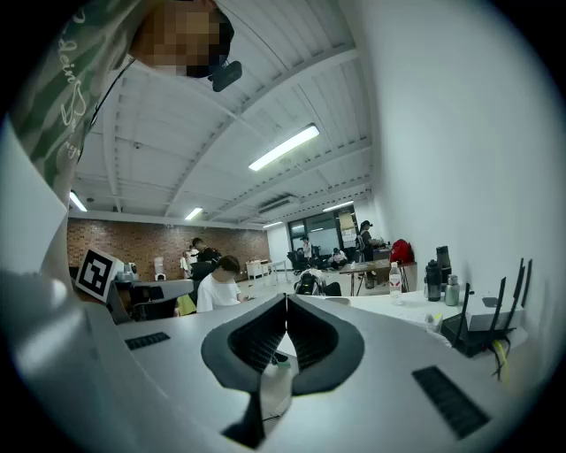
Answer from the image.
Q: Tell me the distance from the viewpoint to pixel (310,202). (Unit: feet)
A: 15.6 feet.
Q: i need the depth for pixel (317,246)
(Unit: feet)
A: 16.5 feet.
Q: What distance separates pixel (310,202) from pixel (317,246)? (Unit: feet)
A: 5.6 feet.
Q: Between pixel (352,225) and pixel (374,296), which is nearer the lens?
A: Pixel (374,296).
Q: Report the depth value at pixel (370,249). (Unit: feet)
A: 9.8 feet.
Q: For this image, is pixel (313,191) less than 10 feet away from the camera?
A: No.
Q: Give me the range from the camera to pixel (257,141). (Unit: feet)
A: 6.5 feet.
